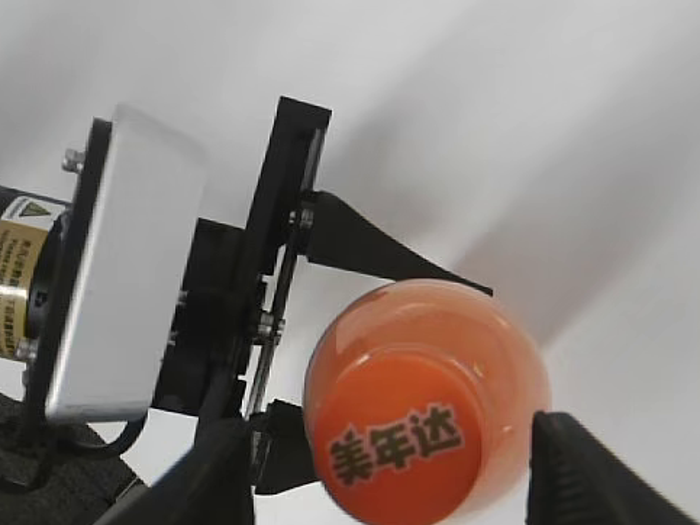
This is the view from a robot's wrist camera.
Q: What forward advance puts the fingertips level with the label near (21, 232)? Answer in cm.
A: Roughly 12 centimeters ahead of the tips.
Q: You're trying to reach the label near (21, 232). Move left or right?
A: My answer: left.
